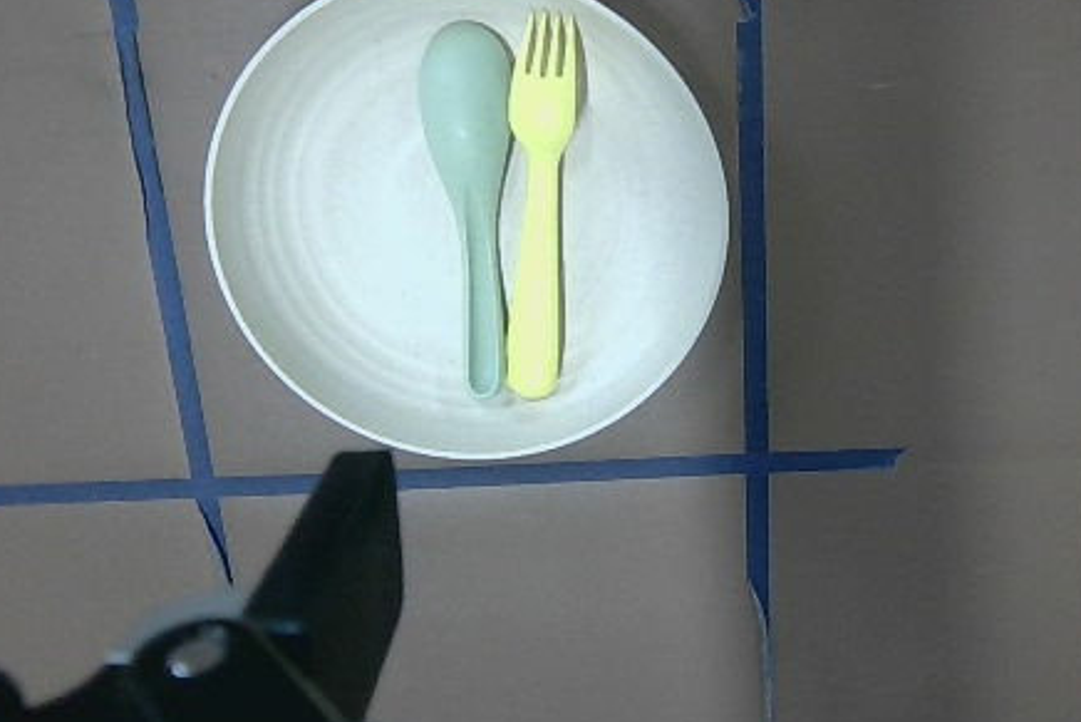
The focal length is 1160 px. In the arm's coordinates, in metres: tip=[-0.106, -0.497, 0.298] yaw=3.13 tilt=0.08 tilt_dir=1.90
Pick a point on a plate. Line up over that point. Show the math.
Plate: at (328, 214)
Going straight down, the gripper lands at: (687, 91)
Error right in the picture: about -0.144 m
Error up in the picture: about -0.051 m
Picture right, in the arm's axes = (cos(yaw), sin(yaw)) = (cos(3.13), sin(3.13)) = (-1.000, 0.012)
Picture up, in the arm's axes = (-sin(yaw), cos(yaw)) = (-0.012, -1.000)
Move = error right * picture right + error up * picture up = -0.144 * (-1.000, 0.012) + (-0.051) * (-0.012, -1.000) = (0.145, 0.049) m
New position = tip + move = (-0.106, -0.497) + (0.145, 0.049) = (0.039, -0.448) m
Distance to move = sqrt(0.145^2 + 0.049^2) = 0.153 m
Already lined up (within 0.02 m)? 0.153 >= 0.02, so no
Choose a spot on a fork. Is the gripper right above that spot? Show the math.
Fork: at (544, 100)
Going straight down, the gripper lands at: (687, 91)
Error right in the picture: about -0.054 m
Error up in the picture: about -0.002 m
Picture right, in the arm's axes = (cos(yaw), sin(yaw)) = (cos(3.13), sin(3.13)) = (-1.000, 0.012)
Picture up, in the arm's axes = (-sin(yaw), cos(yaw)) = (-0.012, -1.000)
Move = error right * picture right + error up * picture up = -0.054 * (-1.000, 0.012) + (-0.002) * (-0.012, -1.000) = (0.054, 0.001) m
New position = tip + move = (-0.106, -0.497) + (0.054, 0.001) = (-0.052, -0.496) m
Distance to move = sqrt(0.054^2 + 0.001^2) = 0.054 m
Lined up (within 0.02 m)? 0.054 >= 0.02, so no
